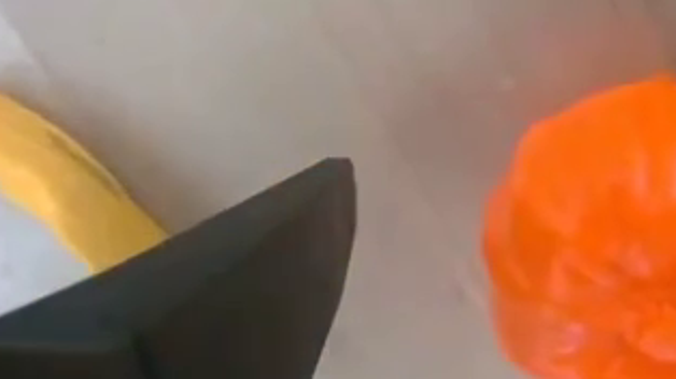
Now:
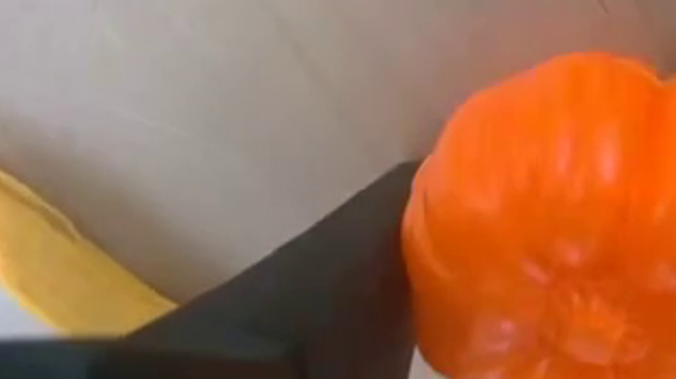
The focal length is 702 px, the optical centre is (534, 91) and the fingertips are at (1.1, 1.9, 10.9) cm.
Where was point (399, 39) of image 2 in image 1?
[426, 34]
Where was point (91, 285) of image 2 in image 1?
[130, 240]
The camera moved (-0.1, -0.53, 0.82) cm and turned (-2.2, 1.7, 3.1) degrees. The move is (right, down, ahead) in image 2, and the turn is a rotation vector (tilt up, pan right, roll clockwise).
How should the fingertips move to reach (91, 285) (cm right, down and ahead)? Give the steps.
In image 1: (130, 240)
Lens distortion: small
Without the rotation = (130, 240) rotated by (2.2, -1.7, -3.1) degrees = (113, 237)
Shift in y = 237 − 285 = -48 px
Pixels from centre = 237 − 91 = 146 px
Depth = (focal length × move down − pixels from centre × move ahead) ÷ shift = (702 × (-0.53) − 146 × 0.82) ÷ (-48) = (-372.06 − 119.72) ÷ (-48) = -491.78 ÷ (-48) = 10.2 cm
Right of the camera = (x − centre x) × depth ÷ focal length = (91 − 534) × 10.2 ÷ 702 = -6.4 cm
Down from the camera = (y − centre y) × depth ÷ focal length = (285 − 91) × 10.2 ÷ 702 = 2.8 cm
Offset = (right, down, depth) − fingertips = (-6.4, 2.8, 10.2) − (1.1, 1.9, 10.9) = (-7.5, 0.9, -0.7) cm
Between the fingers? no
